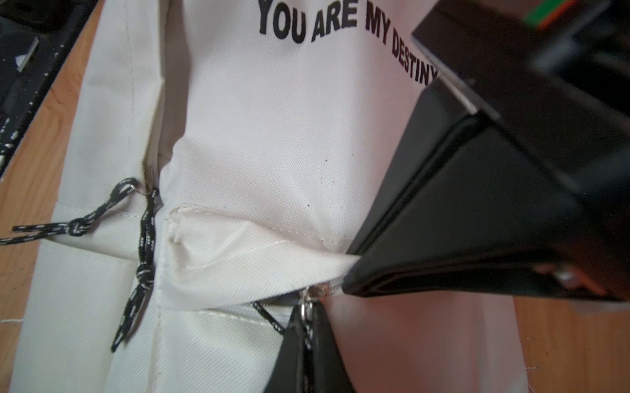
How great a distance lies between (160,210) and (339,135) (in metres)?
0.127

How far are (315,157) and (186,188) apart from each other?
0.253ft

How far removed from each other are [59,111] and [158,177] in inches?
4.34

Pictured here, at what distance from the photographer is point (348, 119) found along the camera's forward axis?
0.123 m

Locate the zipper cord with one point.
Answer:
[269,318]

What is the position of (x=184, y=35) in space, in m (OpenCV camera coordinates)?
(-0.087, -0.102, 0.155)

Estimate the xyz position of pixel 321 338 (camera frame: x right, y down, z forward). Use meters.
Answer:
(0.005, 0.046, 0.072)

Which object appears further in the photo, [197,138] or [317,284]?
[197,138]

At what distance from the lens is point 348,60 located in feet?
0.431

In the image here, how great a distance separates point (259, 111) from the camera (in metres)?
0.142

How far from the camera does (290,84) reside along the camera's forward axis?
14.2cm

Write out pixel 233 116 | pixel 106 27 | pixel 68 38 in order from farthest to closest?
pixel 68 38 → pixel 106 27 → pixel 233 116

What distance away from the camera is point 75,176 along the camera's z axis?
6.71 inches

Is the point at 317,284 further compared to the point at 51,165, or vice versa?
the point at 51,165

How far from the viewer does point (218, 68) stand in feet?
0.504

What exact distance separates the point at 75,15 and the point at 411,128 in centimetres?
29.9

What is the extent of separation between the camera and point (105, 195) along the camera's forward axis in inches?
6.56

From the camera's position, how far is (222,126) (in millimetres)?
145
